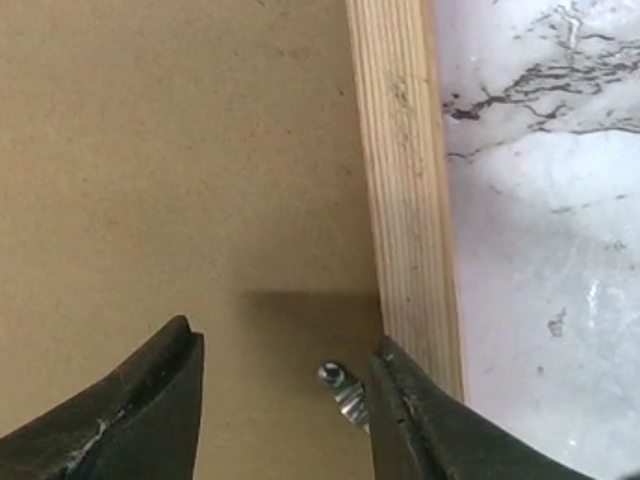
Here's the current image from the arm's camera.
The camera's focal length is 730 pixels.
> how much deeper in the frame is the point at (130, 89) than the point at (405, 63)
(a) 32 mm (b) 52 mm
a
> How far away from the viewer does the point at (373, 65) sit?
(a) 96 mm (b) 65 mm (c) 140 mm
c
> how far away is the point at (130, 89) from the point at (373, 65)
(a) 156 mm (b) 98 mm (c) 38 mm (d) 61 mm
d
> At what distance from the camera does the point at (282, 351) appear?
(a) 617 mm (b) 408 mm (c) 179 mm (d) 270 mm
c
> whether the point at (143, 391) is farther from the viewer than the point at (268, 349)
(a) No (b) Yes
a
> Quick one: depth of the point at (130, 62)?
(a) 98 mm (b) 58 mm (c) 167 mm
c
